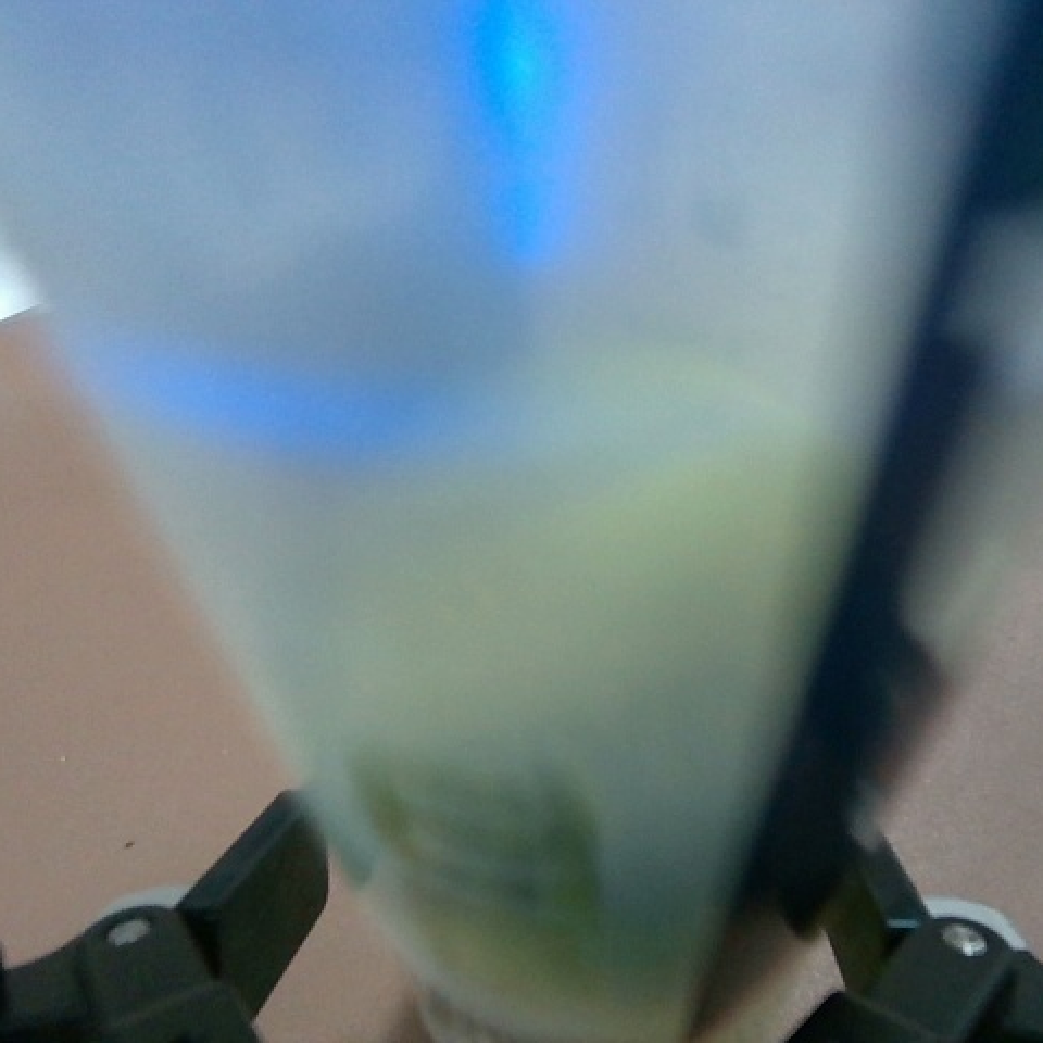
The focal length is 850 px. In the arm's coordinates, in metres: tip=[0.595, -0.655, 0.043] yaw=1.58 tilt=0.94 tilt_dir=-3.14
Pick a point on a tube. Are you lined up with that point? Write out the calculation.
Tube: pixel (557, 546)
Going straight down, the gripper lands at: (578, 882)
Offset right in the image ~ -0.011 m
Offset up in the image ~ 0.111 m
Image right, in the arm's axes = (cos(yaw), sin(yaw)) = (cos(1.58), sin(1.58)) = (-0.009, 1.000)
Image up, in the arm's axes = (-sin(yaw), cos(yaw)) = (-1.000, -0.009)
Move = offset right * image right + offset up * image up = -0.011 * (-0.009, 1.000) + 0.111 * (-1.000, -0.009) = (-0.111, -0.012) m
Target = tip + move = (0.595, -0.655) + (-0.111, -0.012) = (0.484, -0.667) m
Distance to move = sqrt((-0.111)**2 + (-0.012)**2) = 0.112 m
Lined up (within 0.02 m)? 0.112 >= 0.02, so no
